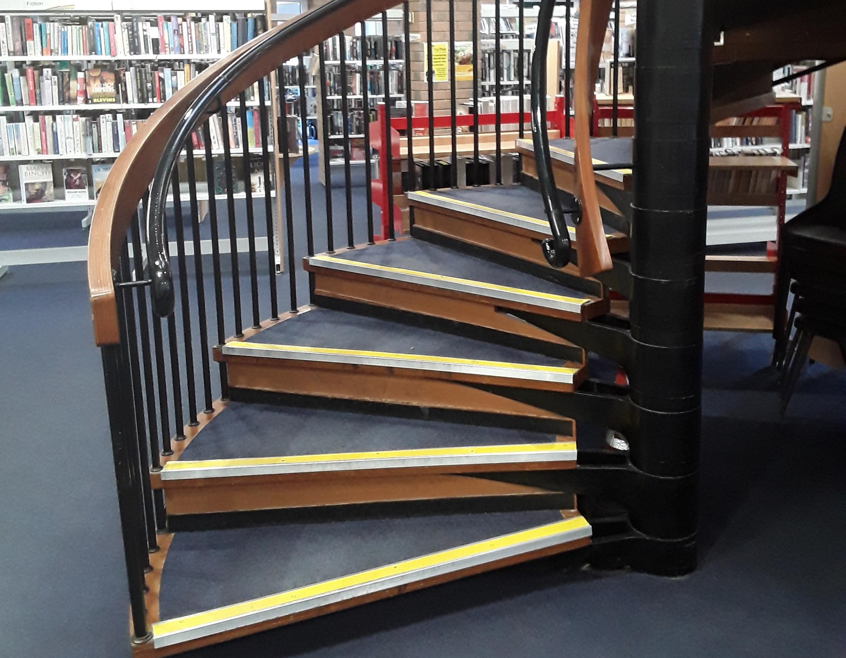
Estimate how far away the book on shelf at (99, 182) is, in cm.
589.8
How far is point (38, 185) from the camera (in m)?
5.812
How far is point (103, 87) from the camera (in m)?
5.738
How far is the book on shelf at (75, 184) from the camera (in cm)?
589.1
